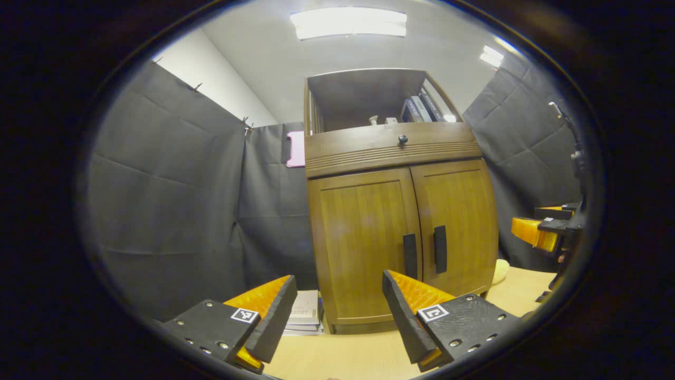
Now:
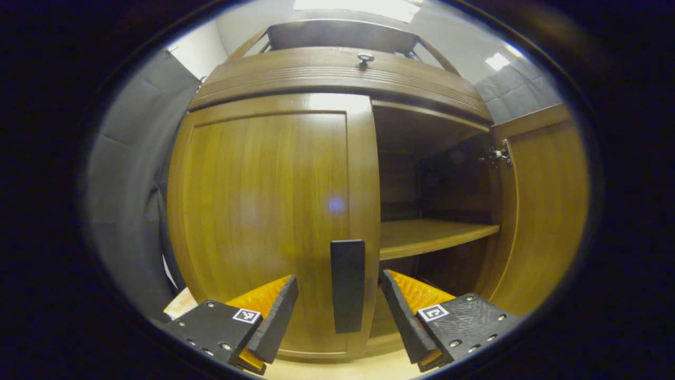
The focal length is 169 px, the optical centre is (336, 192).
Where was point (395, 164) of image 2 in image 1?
hidden
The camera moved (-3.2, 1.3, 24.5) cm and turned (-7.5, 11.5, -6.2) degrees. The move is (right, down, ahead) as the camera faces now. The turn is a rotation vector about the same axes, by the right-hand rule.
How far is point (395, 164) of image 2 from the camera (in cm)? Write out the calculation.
Same point in image 1: hidden, so can't triangulate
Depth ≈ 55.8 cm
